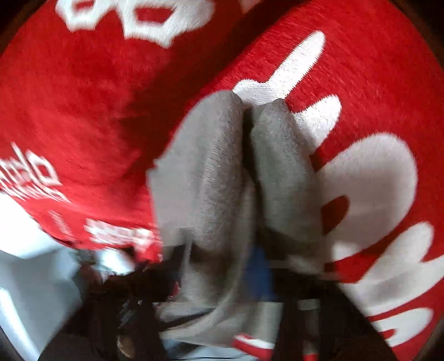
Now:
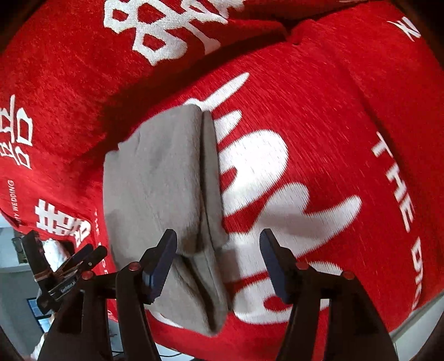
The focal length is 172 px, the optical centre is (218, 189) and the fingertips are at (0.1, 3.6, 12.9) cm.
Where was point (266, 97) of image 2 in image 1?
[369, 73]
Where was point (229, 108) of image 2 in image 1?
[316, 91]
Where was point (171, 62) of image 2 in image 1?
[194, 34]
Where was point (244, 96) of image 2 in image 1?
[333, 71]
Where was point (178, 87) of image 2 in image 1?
[221, 67]
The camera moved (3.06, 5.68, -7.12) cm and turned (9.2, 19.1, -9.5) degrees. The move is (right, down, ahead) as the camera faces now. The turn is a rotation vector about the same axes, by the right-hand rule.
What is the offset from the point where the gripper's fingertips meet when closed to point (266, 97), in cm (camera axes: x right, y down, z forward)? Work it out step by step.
In image 1: (369, 73)
Lens distortion: too large to triangulate
Estimated depth ≈ 17.5 cm
Right of the camera ≈ 5.6 cm
Down from the camera ≈ -10.8 cm
Offset = (right, down, depth) − fingertips = (5.6, -10.8, 17.5) − (0.1, 3.6, 12.9) = (5.5, -14.4, 4.6) cm
Would closing now pinch that exact spot? no
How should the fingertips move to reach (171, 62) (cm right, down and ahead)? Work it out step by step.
In image 1: (194, 34)
Lens distortion: too large to triangulate
Estimated depth ≈ 18.3 cm
Right of the camera ≈ -6.6 cm
Down from the camera ≈ -17.6 cm
Offset = (right, down, depth) − fingertips = (-6.6, -17.6, 18.3) − (0.1, 3.6, 12.9) = (-6.7, -21.2, 5.4) cm
Would closing now pinch that exact spot? no
